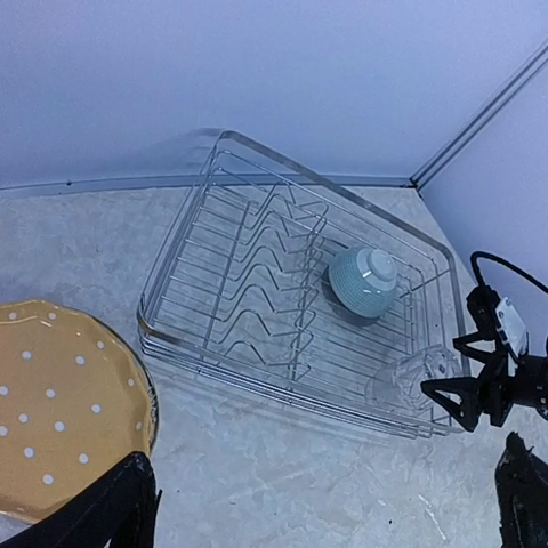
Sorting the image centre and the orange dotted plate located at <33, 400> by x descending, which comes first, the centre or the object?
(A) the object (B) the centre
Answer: B
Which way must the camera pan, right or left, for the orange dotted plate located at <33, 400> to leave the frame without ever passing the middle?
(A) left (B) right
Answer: B
